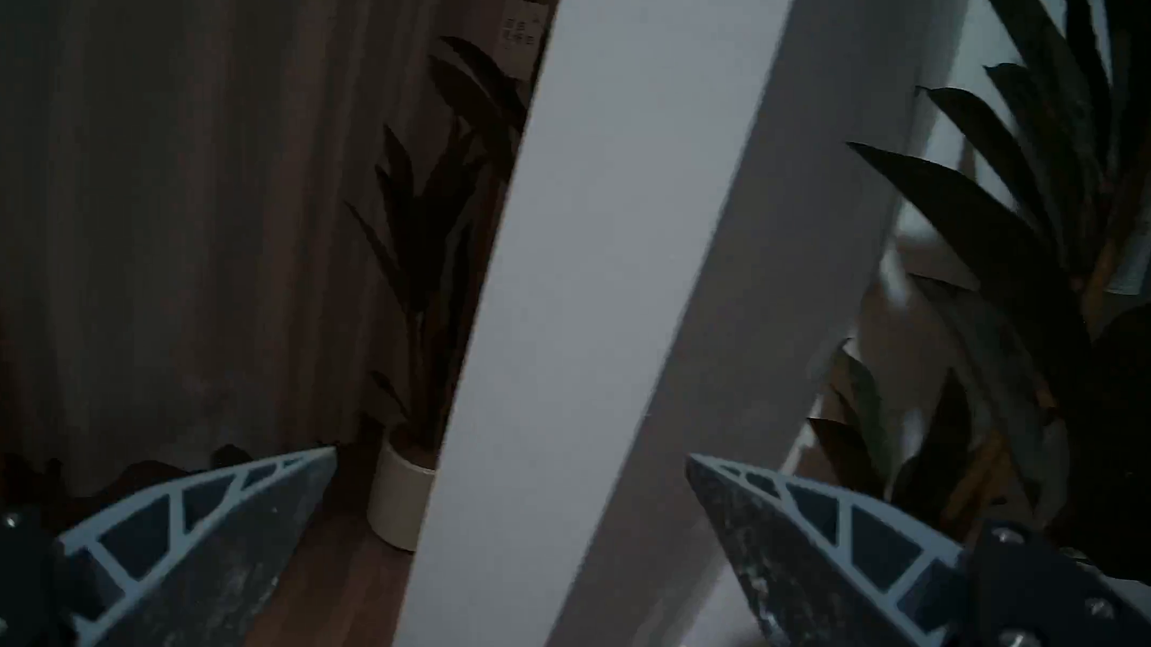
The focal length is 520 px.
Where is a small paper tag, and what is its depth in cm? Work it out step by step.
Pixel: (522, 17)
Opposite edges: (509, 75), (528, 1)
Span in pixels = √((528 − 509)² + (75 − 1)²) = 76 px
Real span ≈ 12.7 cm
Distance from the camera = focal length × real span ÷ span in pixels = 520 × 12.7 ÷ 76 = 86.9 cm
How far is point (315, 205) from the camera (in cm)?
103.0
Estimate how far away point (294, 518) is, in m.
0.094
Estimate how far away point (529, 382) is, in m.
0.477
